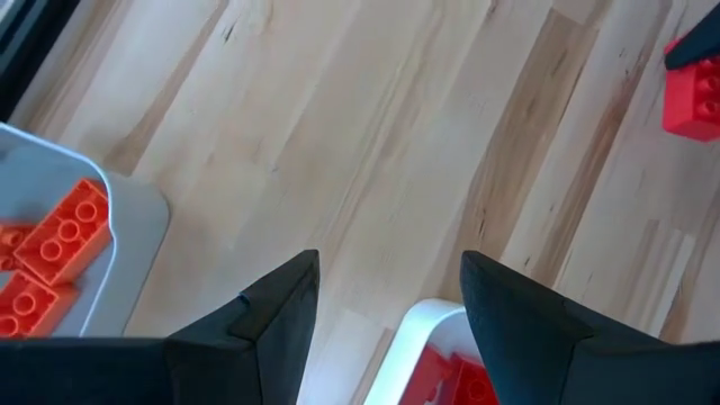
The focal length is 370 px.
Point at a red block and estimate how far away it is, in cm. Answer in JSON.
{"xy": [691, 113], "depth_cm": 21.9}
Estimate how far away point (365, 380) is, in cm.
25.7
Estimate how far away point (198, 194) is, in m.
0.26
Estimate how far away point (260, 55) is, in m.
0.27
